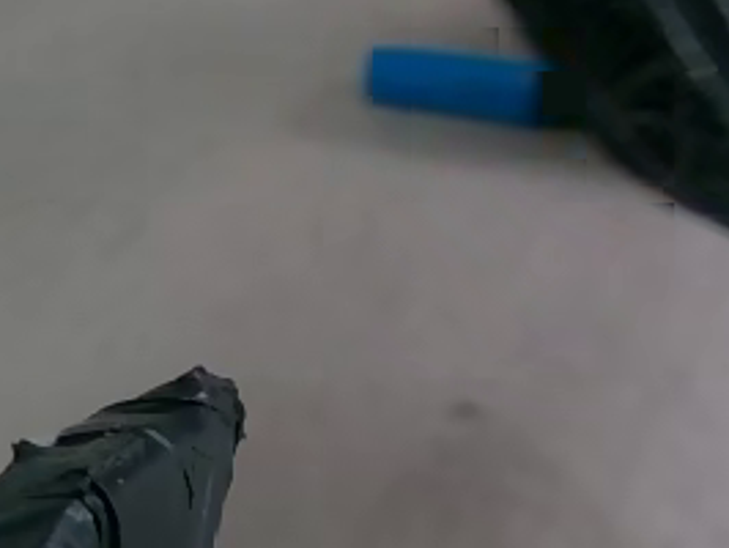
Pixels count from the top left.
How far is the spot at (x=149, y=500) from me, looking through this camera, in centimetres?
8.3 centimetres
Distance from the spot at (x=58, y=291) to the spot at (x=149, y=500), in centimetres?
10.7 centimetres
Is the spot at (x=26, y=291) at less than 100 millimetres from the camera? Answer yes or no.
no
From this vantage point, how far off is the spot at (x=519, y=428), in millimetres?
169 millimetres
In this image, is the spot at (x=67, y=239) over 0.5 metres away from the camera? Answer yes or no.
no
